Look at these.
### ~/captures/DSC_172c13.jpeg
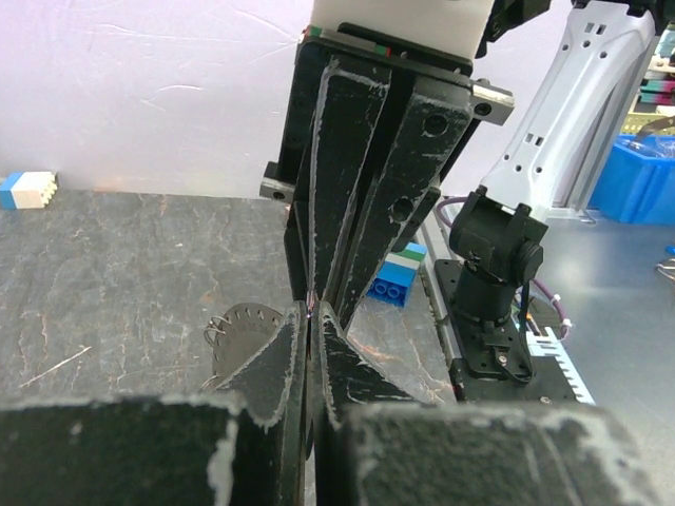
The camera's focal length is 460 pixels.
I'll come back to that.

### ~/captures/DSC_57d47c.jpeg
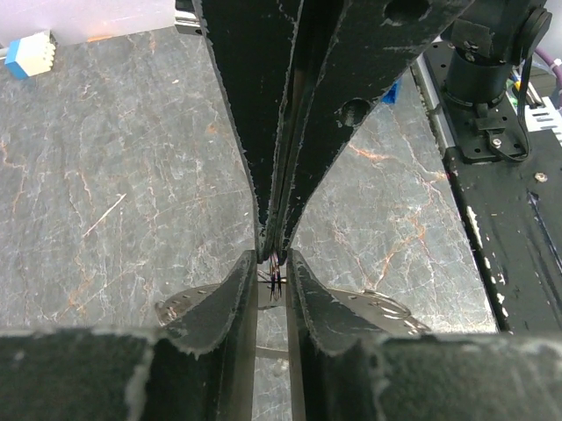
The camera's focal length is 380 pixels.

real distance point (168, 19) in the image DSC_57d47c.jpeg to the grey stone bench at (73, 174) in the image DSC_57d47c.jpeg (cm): 35
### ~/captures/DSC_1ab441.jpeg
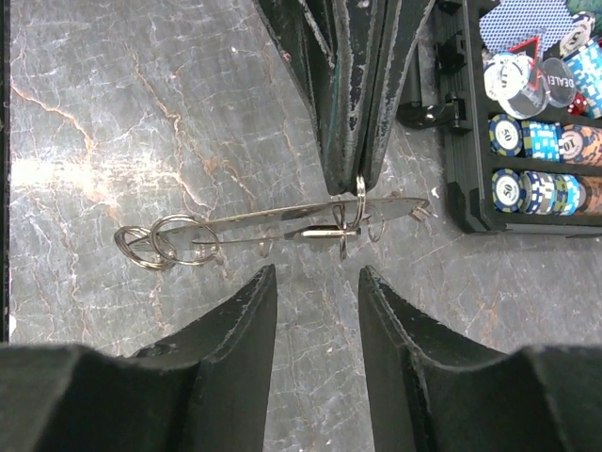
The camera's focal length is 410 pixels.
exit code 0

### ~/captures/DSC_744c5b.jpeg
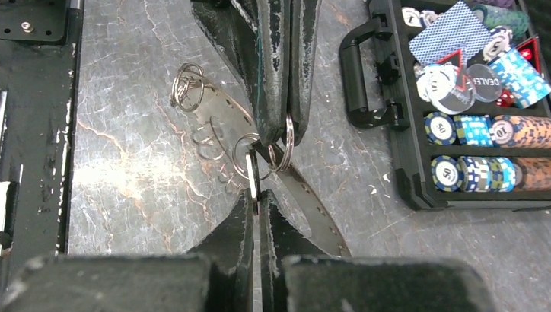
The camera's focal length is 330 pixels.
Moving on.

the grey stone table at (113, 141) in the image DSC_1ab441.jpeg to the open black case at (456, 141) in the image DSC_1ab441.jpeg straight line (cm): 29
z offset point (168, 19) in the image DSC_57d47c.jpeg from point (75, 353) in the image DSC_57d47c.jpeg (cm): 64
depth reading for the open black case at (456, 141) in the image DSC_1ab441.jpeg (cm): 37
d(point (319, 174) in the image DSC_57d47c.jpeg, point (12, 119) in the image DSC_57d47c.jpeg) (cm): 63
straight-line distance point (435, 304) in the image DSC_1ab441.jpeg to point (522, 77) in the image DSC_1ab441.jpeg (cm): 23
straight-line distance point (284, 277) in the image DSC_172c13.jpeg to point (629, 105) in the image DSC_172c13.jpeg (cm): 58
